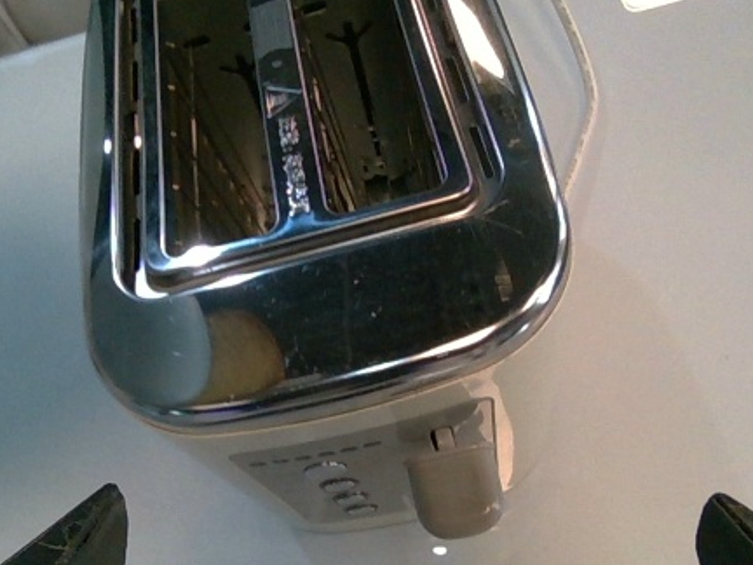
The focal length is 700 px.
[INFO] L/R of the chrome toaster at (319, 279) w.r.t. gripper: left
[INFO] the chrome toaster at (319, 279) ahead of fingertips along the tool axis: 11 centimetres
